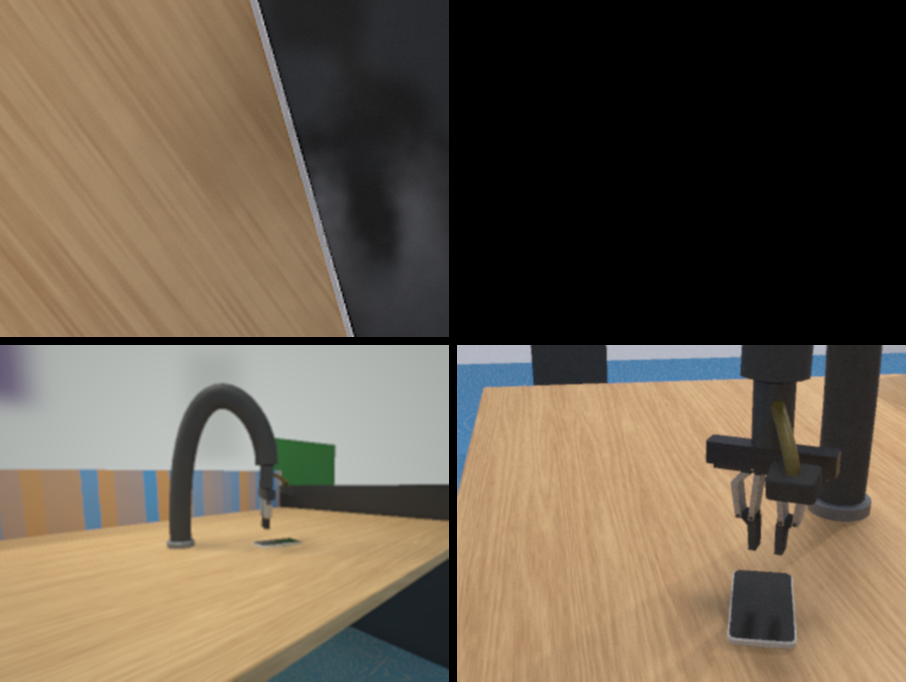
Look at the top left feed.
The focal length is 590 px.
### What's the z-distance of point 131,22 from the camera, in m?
about 0.155 m

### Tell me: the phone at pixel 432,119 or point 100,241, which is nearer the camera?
the phone at pixel 432,119

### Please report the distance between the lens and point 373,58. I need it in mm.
about 140 mm

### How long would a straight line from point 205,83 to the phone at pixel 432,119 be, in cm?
about 5.9 cm

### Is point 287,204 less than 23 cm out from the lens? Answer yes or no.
yes

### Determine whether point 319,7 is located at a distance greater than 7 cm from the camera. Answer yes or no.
yes

